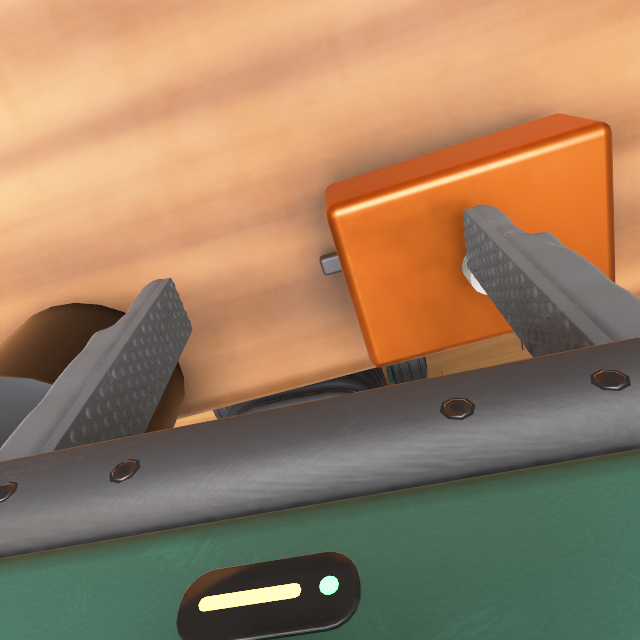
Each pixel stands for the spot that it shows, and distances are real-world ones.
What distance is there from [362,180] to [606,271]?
0.355 feet

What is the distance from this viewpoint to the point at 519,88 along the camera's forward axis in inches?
8.37

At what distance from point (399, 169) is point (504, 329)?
8.3 centimetres

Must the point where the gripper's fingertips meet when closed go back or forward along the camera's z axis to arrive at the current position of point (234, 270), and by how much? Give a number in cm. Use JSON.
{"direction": "forward", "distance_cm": 6.6}

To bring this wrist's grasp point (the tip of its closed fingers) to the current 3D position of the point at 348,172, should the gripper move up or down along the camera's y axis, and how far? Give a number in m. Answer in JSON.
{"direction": "up", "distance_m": 0.052}

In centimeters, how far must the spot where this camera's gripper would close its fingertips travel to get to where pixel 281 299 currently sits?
7.7

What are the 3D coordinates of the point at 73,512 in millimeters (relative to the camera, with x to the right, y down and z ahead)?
(-35, 27, 68)

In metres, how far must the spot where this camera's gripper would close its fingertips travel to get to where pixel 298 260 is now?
0.066

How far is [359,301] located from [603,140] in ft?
0.354

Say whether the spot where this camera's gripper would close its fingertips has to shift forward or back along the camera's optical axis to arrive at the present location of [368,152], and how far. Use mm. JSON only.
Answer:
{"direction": "forward", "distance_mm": 39}

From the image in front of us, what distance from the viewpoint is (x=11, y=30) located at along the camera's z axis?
0.199 m

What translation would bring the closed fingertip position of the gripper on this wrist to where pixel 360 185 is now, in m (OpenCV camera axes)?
(0.017, -0.038, 0.015)

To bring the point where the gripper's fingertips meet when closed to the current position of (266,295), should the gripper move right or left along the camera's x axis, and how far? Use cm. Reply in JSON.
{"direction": "left", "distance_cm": 2.8}

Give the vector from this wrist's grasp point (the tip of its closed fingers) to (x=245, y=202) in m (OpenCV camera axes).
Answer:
(-0.036, -0.039, 0.049)

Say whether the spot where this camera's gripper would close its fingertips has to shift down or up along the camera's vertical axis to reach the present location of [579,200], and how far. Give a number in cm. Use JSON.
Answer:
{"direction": "up", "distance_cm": 2.8}

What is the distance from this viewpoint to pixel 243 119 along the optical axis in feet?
0.711

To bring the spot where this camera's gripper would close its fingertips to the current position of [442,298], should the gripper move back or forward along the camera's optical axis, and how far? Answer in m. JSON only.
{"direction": "forward", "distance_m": 0.019}

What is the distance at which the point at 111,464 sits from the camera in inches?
2.97

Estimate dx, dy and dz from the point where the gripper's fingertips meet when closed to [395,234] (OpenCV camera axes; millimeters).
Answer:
(30, -16, 6)

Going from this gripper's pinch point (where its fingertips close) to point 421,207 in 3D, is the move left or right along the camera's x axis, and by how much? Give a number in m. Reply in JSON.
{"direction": "right", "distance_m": 0.039}
